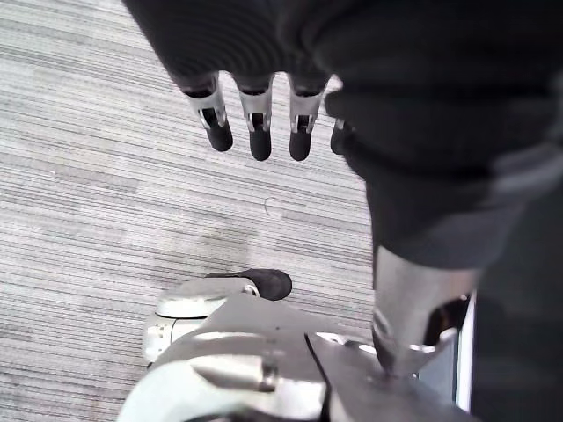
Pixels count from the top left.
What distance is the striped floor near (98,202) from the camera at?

The striped floor near (98,202) appears at a camera distance of 0.535 metres.

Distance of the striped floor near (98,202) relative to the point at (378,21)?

Measured in 3D, the distance from the point at (378,21) to the striped floor near (98,202) is 0.629 metres.

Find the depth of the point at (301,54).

The point at (301,54) appears at a camera distance of 0.075 metres.

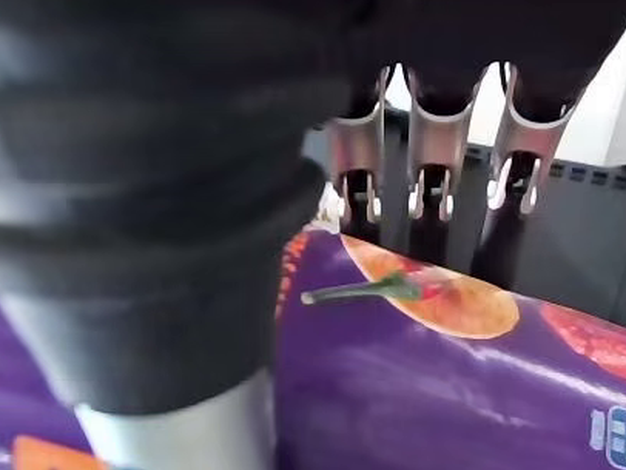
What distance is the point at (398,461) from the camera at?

The point at (398,461) appears at a camera distance of 0.079 metres.

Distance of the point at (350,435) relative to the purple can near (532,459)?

Measured in 3D, the distance from the purple can near (532,459) to the point at (350,435) is 0.032 metres.

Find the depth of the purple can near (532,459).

The purple can near (532,459) appears at a camera distance of 0.075 metres.

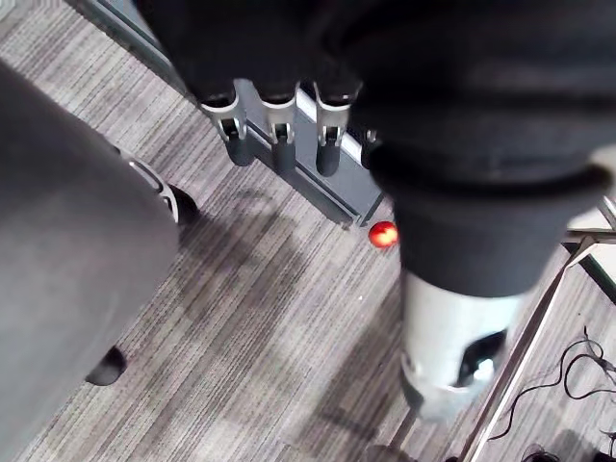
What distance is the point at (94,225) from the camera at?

The point at (94,225) appears at a camera distance of 0.125 metres.

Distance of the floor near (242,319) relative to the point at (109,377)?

Measured in 3D, the distance from the point at (109,377) to the floor near (242,319) is 0.239 metres.

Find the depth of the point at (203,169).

The point at (203,169) appears at a camera distance of 0.544 metres.

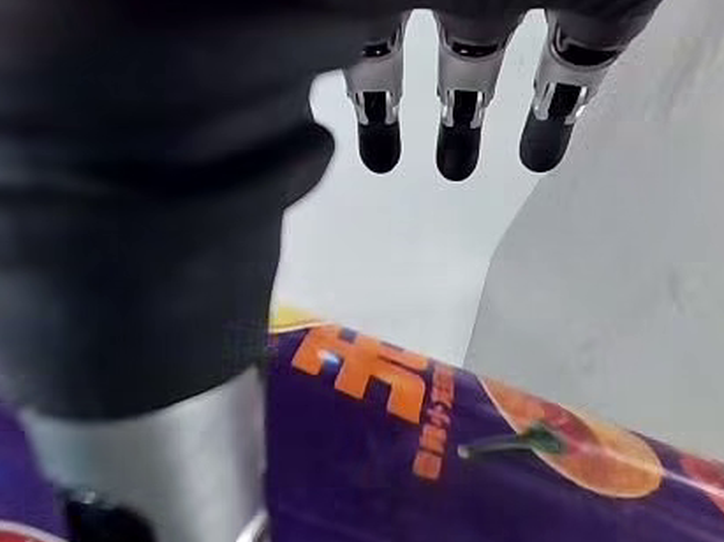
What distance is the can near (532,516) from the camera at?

The can near (532,516) appears at a camera distance of 0.091 metres.

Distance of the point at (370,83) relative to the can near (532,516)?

Measured in 3D, the distance from the can near (532,516) to the point at (370,83) is 0.116 metres.

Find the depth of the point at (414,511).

The point at (414,511) appears at a camera distance of 0.088 metres.

